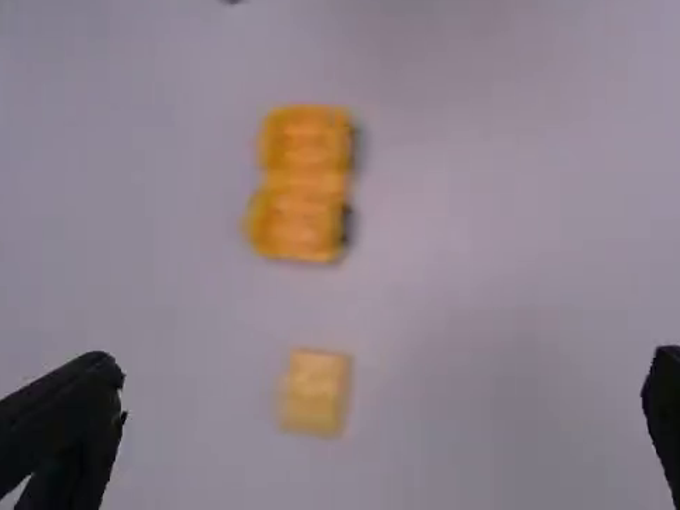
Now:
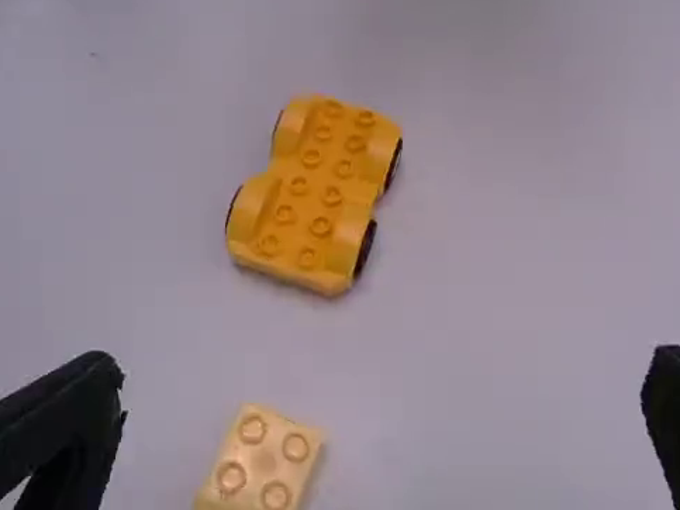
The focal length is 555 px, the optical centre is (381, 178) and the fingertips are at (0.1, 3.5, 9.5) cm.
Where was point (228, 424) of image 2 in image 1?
[285, 363]
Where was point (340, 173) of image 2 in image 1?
[313, 172]
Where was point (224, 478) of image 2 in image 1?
[291, 397]
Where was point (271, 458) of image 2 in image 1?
[316, 380]
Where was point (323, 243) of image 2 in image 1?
[313, 230]
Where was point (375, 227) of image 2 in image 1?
[349, 209]
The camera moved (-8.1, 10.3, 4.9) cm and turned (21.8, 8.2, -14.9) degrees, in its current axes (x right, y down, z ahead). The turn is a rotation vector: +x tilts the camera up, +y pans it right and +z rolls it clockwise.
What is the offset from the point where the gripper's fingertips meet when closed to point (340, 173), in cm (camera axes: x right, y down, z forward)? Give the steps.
Match in image 1: (313, 172)
Lens distortion: small
With the camera's turn undone = (313, 172) rotated by (-21.8, -8.2, 14.9) degrees = (198, 363)
Disparity in y = 363 - 173 = 190 px
Pixels from centre = 363 - 178 = 185 px
Depth = (focal length * move down - pixels from centre * move ahead) / disparity = (555 * 10.3 - 185 * 4.9) / 190 = (5716.5 - 906.5) / 190 = 4810 / 190 = 25.3 cm
Right of the camera = (x - centre x) * depth / focal length = (340 - 381) * 25.3 / 555 = -1.9 cm
Down from the camera = (y - centre y) * depth / focal length = (173 - 178) * 25.3 / 555 = -0.2 cm
Offset = (right, down, depth) - fingertips = (-1.9, -0.2, 25.3) - (0.1, 3.5, 9.5) = (-2.0, -3.7, 15.8) cm
Between the fingers? no
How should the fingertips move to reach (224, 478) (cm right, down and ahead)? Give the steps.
Match in image 1: (291, 397)
Lens distortion: small
With the camera's turn undone = (291, 397) rotated by (-21.8, -8.2, 14.9) degrees = (64, 662)
Disparity in y = 662 - 478 = 184 px
Pixels from centre = 662 - 178 = 484 px
Depth = (focal length * move down - pixels from centre * move ahead) / disparity = (555 * 10.3 - 484 * 4.9) / 184 = (5716.5 - 2371.6) / 184 = 3344.9 / 184 = 18.2 cm
Right of the camera: about -5.2 cm
Down from the camera: about 10.0 cm
Offset = (right, down, depth) - fingertips = (-5.2, 10.0, 18.2) - (0.1, 3.5, 9.5) = (-5.3, 6.5, 8.7) cm
Between the fingers? no
